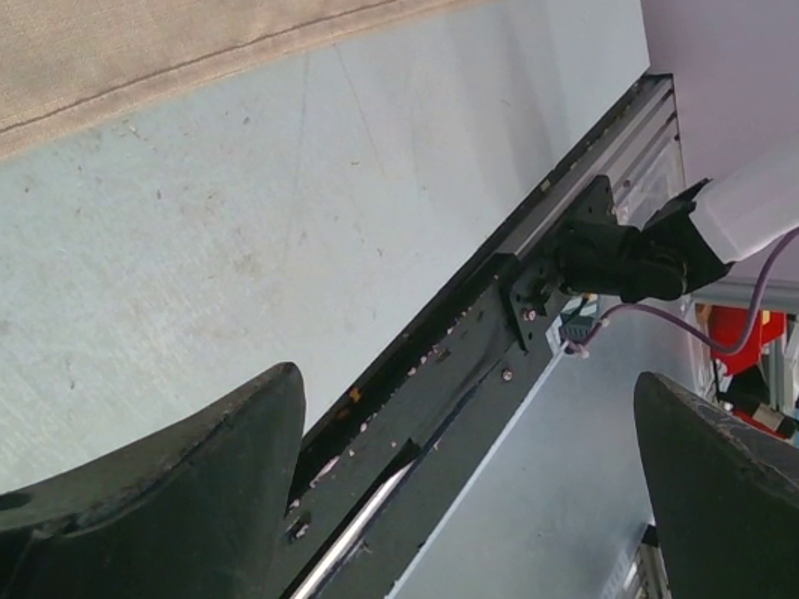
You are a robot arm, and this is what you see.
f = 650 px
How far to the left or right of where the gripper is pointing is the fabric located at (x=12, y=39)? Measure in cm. left 17.2 cm
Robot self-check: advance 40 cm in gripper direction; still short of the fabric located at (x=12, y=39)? no
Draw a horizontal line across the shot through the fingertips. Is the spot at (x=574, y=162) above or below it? above
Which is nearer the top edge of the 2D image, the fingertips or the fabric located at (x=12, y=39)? the fabric located at (x=12, y=39)
